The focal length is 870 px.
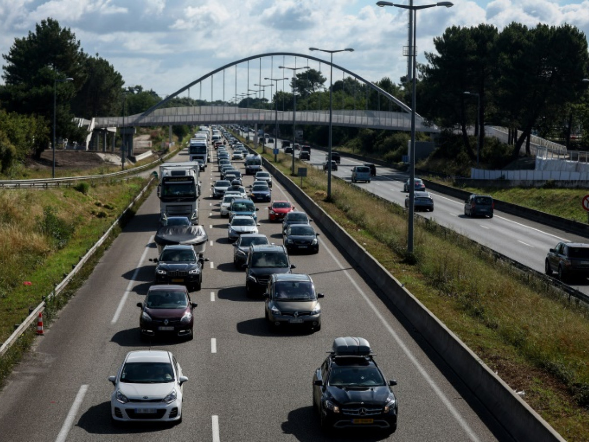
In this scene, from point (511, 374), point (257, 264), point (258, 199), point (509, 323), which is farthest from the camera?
point (258, 199)

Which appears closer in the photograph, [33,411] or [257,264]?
[33,411]

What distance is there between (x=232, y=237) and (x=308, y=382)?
26332mm

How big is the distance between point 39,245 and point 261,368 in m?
24.3

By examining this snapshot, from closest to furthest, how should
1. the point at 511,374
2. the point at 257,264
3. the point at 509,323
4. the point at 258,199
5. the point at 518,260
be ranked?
the point at 511,374 → the point at 509,323 → the point at 257,264 → the point at 518,260 → the point at 258,199

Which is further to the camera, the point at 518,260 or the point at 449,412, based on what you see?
the point at 518,260

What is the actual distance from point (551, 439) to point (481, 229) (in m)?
43.2

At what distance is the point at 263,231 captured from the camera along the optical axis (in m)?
51.8

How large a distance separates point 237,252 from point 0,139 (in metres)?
44.8

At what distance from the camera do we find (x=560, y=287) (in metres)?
30.3

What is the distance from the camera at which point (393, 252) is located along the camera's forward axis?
4209 centimetres

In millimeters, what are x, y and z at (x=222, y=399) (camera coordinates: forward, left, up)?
(19022, 1588, -3927)

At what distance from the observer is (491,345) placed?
23344 mm

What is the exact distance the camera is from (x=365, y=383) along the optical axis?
17073mm

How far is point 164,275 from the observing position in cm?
3239

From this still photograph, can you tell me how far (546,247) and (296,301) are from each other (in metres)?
26.9

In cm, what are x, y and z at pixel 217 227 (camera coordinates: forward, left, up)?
(5414, 482, -38)

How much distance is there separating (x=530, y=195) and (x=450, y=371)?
55.8 meters

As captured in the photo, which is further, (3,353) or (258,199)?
(258,199)

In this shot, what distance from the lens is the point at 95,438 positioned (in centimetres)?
1644

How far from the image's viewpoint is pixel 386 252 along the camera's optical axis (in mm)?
42113

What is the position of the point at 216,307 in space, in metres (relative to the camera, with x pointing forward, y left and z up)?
(30.08, 2.70, -2.99)

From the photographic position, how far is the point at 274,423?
17.4 metres
